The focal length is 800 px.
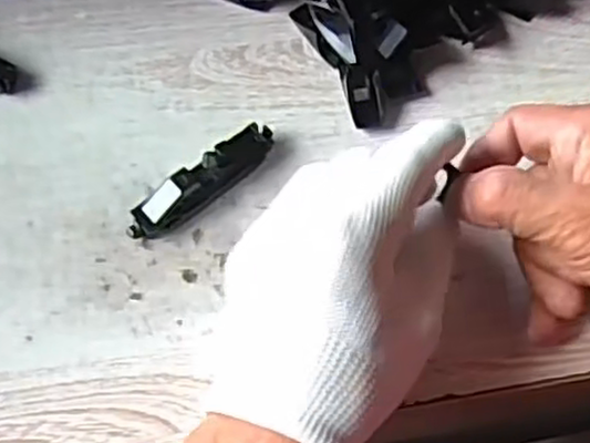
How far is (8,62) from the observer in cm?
41.6

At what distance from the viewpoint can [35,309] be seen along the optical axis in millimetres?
366

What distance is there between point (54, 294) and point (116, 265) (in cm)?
3.0

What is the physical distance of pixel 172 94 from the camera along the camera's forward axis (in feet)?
1.37

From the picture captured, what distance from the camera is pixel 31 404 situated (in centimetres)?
34.7

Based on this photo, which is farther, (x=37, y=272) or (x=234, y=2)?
(x=234, y=2)

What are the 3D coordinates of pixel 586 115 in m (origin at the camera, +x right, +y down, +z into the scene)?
(0.119, -0.043, 0.324)

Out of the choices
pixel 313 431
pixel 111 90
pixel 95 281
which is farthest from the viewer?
pixel 111 90

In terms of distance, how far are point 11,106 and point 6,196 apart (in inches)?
1.97

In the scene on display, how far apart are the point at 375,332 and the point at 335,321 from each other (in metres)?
0.02

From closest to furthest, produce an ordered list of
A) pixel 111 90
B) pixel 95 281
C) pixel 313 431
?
pixel 313 431
pixel 95 281
pixel 111 90

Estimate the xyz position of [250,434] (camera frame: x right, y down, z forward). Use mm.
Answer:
(-16, 77, 292)

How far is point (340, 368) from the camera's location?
286 mm

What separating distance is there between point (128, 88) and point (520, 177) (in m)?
0.21

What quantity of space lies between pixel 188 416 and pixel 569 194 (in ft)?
0.59

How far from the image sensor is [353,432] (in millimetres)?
290

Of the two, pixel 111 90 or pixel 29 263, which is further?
pixel 111 90

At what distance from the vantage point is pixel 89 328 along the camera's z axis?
36.3 cm

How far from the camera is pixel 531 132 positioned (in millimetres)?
339

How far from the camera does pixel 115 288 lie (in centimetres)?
37.1

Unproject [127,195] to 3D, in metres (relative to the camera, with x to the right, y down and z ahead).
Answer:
(-0.081, -0.013, 0.392)

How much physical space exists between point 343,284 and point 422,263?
4.3 centimetres
